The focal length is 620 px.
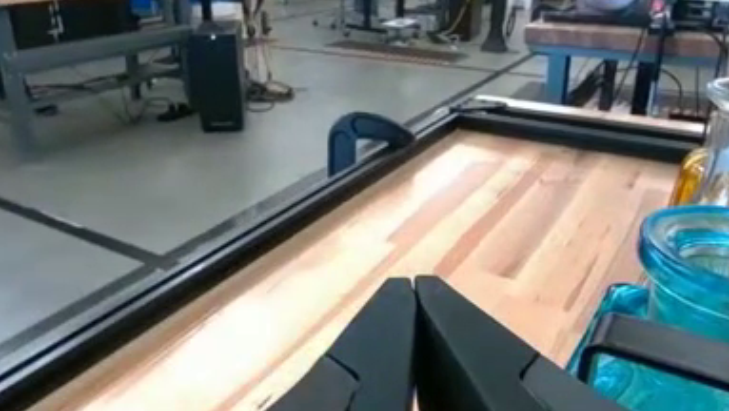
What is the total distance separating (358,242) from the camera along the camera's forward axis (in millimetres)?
511

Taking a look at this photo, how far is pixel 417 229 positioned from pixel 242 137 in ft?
10.414

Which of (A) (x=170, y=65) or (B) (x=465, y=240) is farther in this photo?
(A) (x=170, y=65)

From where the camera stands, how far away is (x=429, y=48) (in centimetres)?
589.6

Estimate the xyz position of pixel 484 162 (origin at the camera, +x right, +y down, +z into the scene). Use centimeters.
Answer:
(13.3, -4.8, 68.6)

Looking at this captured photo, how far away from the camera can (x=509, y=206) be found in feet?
1.893

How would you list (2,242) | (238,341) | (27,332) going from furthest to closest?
(2,242)
(27,332)
(238,341)

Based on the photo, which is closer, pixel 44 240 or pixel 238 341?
pixel 238 341

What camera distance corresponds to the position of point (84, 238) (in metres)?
2.415

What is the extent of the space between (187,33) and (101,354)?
371.8 cm

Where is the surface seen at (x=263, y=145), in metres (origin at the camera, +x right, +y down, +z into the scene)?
(-0.570, -0.340, 3.486)

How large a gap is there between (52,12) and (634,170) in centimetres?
370.4

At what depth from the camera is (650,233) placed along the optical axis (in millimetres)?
144

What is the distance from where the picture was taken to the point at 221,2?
5.317 meters

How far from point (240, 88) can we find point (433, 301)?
3.753m

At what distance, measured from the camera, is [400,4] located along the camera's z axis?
631.9 cm

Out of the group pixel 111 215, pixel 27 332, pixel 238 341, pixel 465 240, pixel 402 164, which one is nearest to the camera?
pixel 238 341

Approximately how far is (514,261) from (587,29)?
4.626ft

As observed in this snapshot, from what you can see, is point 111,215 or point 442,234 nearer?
point 442,234

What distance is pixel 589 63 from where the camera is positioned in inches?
85.42

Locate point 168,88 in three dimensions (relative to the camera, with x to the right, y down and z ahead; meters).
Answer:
(-1.401, -0.838, 4.389)

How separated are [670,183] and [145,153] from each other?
3.098 metres

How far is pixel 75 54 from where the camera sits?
132.48 inches
